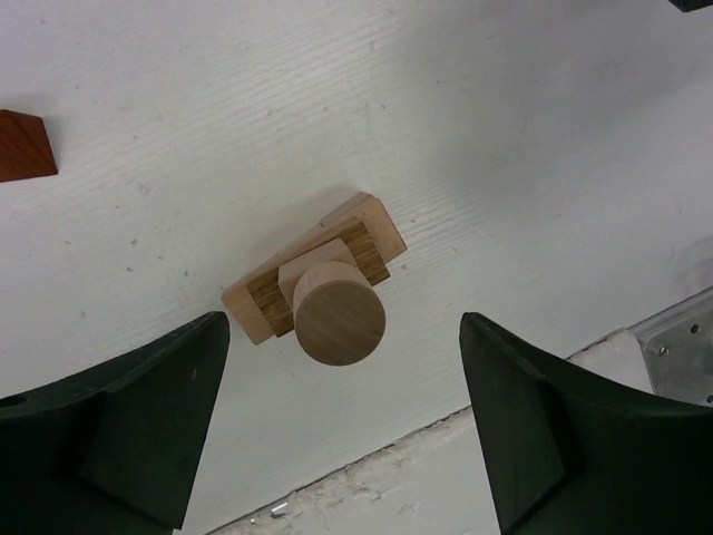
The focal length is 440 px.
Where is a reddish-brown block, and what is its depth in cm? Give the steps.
Pixel: (23, 145)
Opposite edges: (28, 115), (28, 178)
Size in pixels = 178 − 115 = 63 px
Physical size ≈ 3.1 cm
Distance = focal length × physical size ÷ size in pixels = 440 × 3.1 ÷ 63 = 21.7 cm
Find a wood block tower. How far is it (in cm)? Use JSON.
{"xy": [267, 301], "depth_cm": 19.5}
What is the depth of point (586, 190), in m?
0.270
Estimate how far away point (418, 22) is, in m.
0.232
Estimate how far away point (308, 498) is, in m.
0.283
